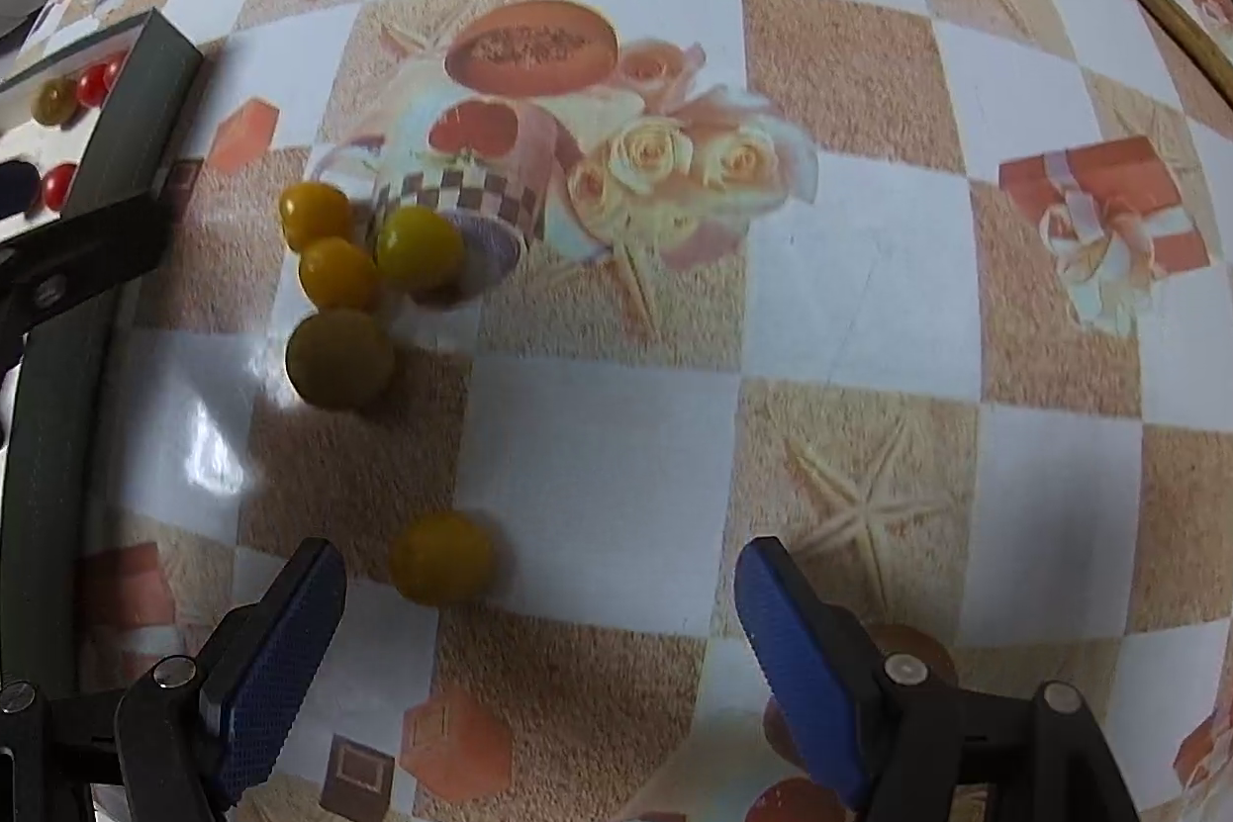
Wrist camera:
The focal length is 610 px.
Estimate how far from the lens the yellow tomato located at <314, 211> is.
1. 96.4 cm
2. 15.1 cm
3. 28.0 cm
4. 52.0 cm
2. 15.1 cm
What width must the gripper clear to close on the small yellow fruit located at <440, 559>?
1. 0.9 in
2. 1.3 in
1. 0.9 in
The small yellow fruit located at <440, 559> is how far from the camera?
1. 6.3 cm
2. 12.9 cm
2. 12.9 cm
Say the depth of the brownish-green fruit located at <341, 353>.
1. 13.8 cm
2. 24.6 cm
1. 13.8 cm
